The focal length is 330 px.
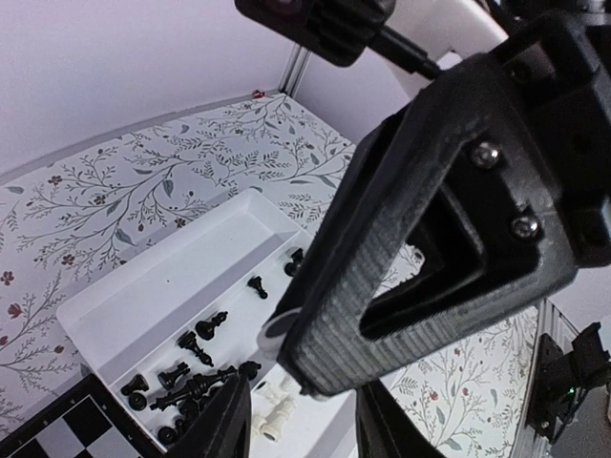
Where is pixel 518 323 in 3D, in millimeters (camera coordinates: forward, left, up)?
(465, -377, -173)

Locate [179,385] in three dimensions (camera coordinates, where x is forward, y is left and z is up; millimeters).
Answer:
(246, 107, -139)

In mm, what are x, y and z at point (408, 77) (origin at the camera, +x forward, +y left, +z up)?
(108, -39, 54)

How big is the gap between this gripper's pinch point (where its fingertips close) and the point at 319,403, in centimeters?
22.4

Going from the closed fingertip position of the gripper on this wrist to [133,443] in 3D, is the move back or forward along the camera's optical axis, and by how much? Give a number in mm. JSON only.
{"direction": "forward", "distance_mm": 97}

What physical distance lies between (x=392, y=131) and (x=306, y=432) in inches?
10.88

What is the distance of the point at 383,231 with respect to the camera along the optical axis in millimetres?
62

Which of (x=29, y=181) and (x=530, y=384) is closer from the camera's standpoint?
(x=29, y=181)

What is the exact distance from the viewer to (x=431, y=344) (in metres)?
0.06

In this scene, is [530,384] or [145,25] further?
[530,384]

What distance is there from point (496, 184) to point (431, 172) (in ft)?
0.07

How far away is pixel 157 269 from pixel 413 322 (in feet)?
1.00

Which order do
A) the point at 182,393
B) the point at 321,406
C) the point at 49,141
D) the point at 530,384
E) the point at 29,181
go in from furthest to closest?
the point at 530,384 > the point at 49,141 > the point at 29,181 > the point at 321,406 > the point at 182,393

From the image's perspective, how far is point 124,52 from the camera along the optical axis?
0.36 meters

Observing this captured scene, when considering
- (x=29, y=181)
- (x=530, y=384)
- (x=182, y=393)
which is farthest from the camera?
(x=530, y=384)

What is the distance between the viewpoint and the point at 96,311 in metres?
0.26

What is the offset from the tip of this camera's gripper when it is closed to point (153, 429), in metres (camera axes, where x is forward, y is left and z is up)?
(0.119, 0.124, -0.118)

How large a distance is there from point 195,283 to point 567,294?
2.324 ft

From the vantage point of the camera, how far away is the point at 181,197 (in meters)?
0.39

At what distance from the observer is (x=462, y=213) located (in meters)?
0.08

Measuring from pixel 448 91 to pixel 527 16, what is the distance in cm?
9.6

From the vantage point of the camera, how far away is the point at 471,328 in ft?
0.21

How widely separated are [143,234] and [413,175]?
339mm

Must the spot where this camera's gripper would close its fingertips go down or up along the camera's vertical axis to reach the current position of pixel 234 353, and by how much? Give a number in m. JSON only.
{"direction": "down", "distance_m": 0.070}

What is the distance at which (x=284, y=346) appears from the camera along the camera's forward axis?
2.42 inches

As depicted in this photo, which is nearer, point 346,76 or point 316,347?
point 316,347

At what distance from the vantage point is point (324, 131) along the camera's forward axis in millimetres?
622
